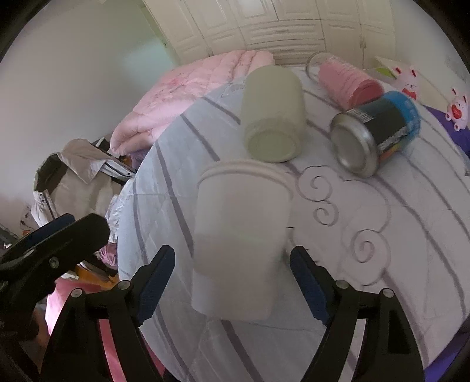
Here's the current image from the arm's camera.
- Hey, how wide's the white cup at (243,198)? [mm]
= 60
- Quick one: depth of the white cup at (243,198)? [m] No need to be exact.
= 0.10
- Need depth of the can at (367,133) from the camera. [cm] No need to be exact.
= 10
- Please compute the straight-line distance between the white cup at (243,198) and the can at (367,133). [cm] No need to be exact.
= 11
